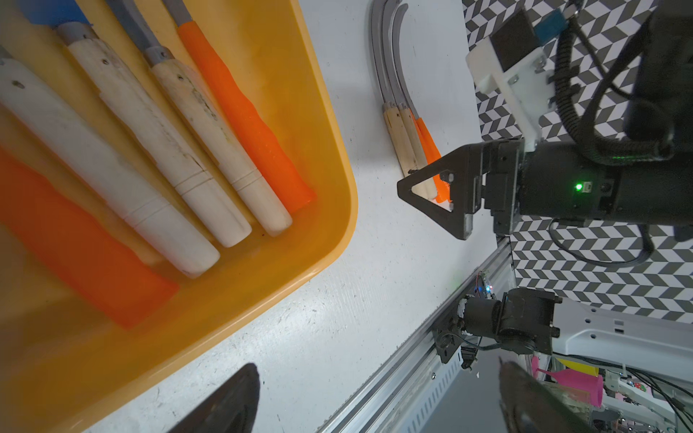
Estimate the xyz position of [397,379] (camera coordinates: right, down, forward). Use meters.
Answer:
(0.051, 0.200, 0.339)

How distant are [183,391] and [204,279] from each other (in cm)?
7.7

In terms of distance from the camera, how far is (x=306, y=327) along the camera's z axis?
246 mm

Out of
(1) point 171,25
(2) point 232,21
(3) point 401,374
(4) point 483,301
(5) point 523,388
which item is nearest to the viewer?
(5) point 523,388

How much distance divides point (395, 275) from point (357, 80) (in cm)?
24.7

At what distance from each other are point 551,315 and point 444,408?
0.226m

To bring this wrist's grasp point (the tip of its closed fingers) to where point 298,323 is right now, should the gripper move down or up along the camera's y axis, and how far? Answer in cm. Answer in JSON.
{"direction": "down", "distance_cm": 3.9}

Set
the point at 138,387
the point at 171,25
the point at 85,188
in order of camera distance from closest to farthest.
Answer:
the point at 138,387 → the point at 85,188 → the point at 171,25

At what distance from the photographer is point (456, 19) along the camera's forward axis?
50.8cm

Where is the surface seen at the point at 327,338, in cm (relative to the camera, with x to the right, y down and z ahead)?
(-3.6, 11.4, 26.4)

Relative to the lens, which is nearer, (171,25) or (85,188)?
(85,188)

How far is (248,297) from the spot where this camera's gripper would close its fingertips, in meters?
0.089

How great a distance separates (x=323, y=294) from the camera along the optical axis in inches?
10.28

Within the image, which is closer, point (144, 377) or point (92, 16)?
point (144, 377)

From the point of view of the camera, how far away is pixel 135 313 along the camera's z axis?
0.143 meters

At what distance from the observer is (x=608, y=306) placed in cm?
53.0

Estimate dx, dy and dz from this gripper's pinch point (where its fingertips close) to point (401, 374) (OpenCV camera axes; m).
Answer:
(0.058, 0.146, 0.250)

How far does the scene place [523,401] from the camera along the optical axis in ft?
0.237

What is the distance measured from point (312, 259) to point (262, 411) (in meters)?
0.147

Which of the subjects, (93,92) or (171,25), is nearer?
(93,92)

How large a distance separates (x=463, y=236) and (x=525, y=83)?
0.117 metres

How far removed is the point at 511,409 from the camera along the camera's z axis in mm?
79

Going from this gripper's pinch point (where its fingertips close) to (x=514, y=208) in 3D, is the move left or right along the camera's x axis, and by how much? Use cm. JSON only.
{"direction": "right", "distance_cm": 11.8}

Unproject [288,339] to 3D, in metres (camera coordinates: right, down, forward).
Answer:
(-0.069, 0.101, 0.233)

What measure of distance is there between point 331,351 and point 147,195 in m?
0.214

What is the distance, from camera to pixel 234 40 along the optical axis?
196mm

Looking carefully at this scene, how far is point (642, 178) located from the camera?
0.155 metres
